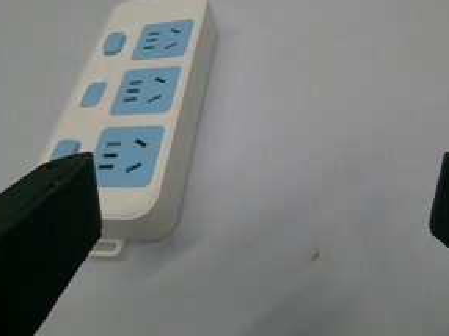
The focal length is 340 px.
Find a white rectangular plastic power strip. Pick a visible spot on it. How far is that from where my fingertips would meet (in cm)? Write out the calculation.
Where the fingertips would meet: pixel (270, 166), depth ≈ 11.2 cm
White rectangular plastic power strip: pixel (127, 121), depth ≈ 17.4 cm
Forward = object depth − fingertip depth = 17.4 − 11.2 = 6.2 cm
Right of the fingertips ≈ -6.7 cm
Down from the fingertips ≈ -2.2 cm
Distance = √(forward² + right² + down²) = √(6.2² + (-6.7)² + (-2.2)²) = 9.4 cm
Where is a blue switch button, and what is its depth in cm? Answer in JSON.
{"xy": [116, 38], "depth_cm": 21.2}
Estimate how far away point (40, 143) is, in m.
0.222
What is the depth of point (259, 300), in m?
0.147
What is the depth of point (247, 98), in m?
0.210
